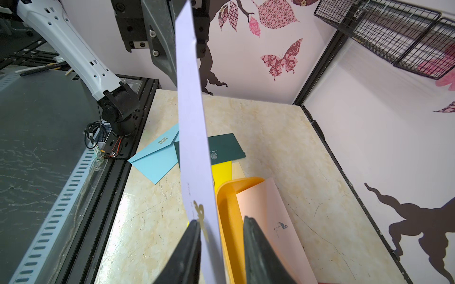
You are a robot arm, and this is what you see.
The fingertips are thirty-two centimetres off the table.
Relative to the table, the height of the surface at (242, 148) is zero centimetres.
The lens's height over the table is forty-two centimetres.
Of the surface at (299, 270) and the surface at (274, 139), the surface at (274, 139) is lower.
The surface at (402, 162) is fourteen centimetres above the table.
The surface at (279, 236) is seven centimetres above the table.
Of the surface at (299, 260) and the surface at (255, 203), the surface at (255, 203) is lower.
